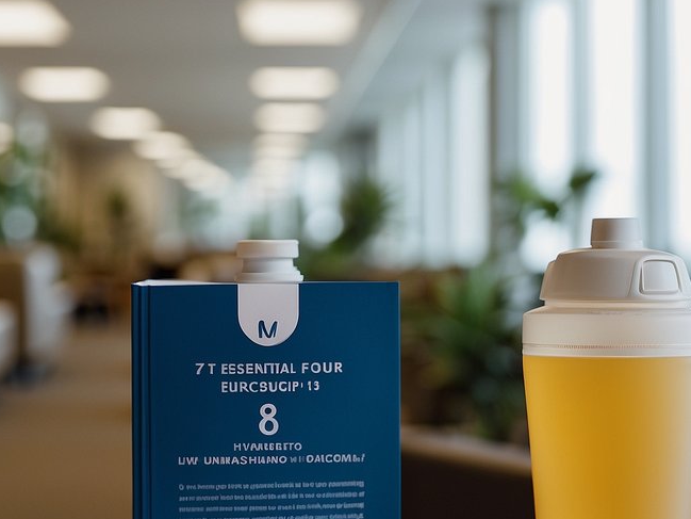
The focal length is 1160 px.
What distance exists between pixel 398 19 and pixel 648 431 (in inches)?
403

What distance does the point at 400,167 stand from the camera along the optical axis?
62.8ft

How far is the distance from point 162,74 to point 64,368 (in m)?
5.01

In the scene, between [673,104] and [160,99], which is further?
[160,99]

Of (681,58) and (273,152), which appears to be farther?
(273,152)

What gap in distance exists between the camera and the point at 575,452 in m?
0.71

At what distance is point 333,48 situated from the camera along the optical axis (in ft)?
37.8

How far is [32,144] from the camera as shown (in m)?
16.0

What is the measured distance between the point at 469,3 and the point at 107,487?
765cm

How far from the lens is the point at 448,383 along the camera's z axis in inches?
156

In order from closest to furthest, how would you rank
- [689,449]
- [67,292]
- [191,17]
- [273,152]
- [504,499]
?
[689,449] < [504,499] < [191,17] < [67,292] < [273,152]

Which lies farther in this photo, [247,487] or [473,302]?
[473,302]

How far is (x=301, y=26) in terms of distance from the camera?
10.4 m

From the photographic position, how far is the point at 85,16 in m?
9.75

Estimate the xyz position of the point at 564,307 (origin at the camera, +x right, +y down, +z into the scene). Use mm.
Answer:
(133, 29, 713)

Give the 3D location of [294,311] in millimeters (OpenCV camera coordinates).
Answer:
(-33, 34, 750)

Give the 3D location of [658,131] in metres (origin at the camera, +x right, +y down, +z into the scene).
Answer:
(2.27, -0.93, 8.58)

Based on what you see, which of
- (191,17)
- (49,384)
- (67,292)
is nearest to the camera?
(49,384)

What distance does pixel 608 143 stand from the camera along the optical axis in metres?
9.49

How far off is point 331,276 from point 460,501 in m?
4.75

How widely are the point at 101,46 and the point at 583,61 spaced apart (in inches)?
183

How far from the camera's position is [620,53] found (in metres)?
9.34

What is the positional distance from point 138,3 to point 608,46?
150 inches
